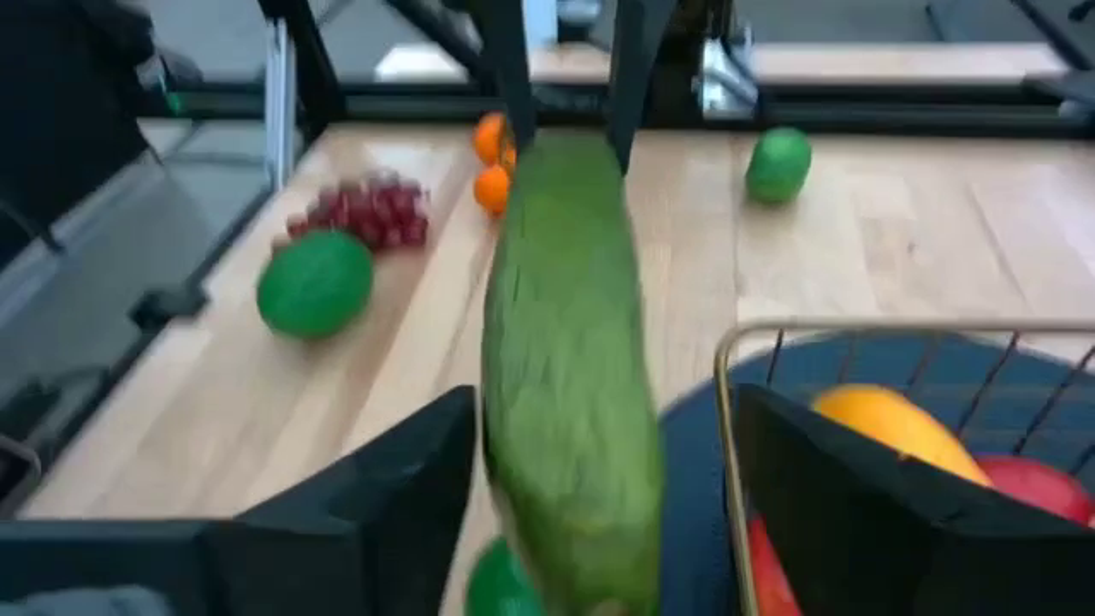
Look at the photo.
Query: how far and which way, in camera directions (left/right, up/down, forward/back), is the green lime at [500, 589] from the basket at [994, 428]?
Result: left by 26.8 cm, down by 4.8 cm, back by 8.1 cm
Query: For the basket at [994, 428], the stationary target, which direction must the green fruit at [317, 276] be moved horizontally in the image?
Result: right
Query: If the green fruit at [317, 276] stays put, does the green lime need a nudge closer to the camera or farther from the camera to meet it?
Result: farther
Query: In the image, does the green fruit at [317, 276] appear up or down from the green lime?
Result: up
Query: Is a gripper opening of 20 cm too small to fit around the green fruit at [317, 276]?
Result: nope
